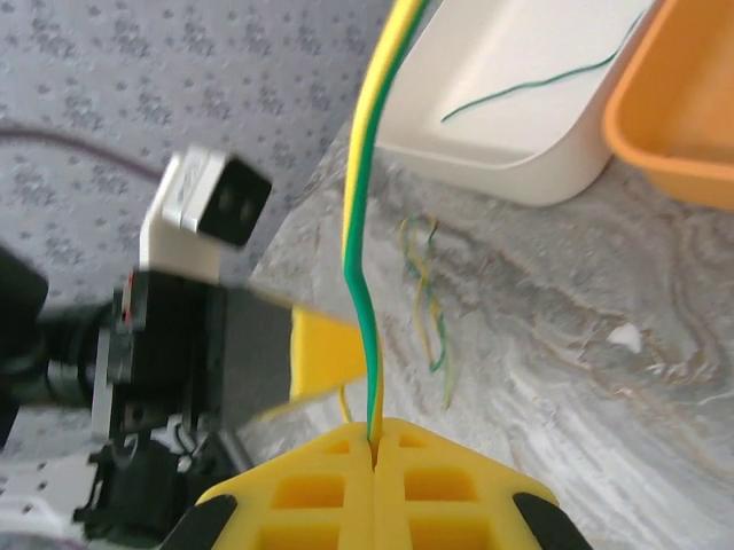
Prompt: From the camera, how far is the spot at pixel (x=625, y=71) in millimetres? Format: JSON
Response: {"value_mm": 300}

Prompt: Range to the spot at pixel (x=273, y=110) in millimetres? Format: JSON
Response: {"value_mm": 711}

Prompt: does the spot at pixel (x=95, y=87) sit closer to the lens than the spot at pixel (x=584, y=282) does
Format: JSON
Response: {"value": false}

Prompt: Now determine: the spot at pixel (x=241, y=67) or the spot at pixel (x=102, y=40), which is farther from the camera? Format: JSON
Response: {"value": "spot at pixel (x=241, y=67)"}

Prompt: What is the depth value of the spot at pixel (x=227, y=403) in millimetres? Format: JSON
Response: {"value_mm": 179}

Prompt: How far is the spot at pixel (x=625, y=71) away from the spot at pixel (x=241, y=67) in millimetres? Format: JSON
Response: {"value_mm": 543}

